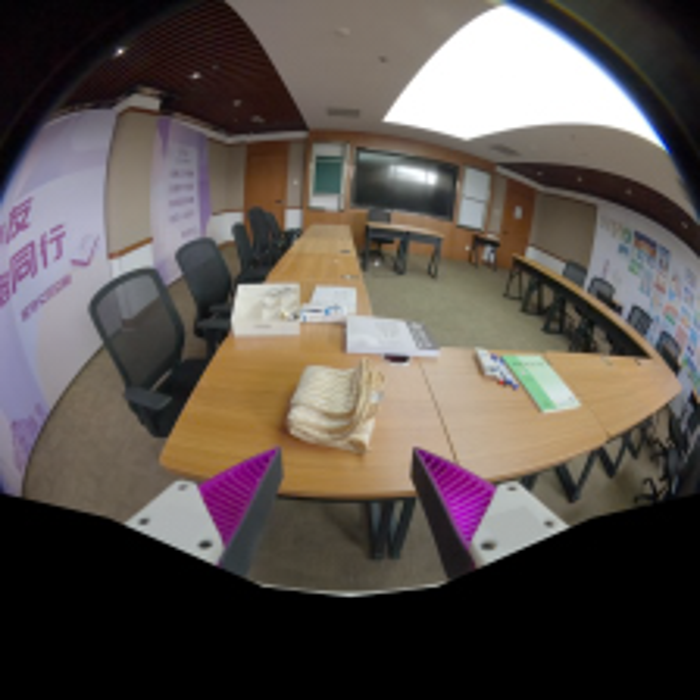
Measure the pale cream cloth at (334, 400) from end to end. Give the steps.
Actual size ~ 16.0 cm
Edges: (296, 392), (376, 409)
Size in the image = sqrt((376 - 296)**2 + (409 - 392)**2) = 82 px
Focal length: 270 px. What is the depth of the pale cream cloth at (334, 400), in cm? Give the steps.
Depth = focal length * actual size / size in the image = 270 * 16.0 / 82 = 52.7 cm
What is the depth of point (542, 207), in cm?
511.6
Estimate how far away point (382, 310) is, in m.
2.968
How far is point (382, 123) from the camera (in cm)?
345.9
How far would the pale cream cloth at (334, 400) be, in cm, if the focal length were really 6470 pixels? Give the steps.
Depth = focal length * actual size / size in the image = 6470 * 16.0 / 82 = 1262.4 cm
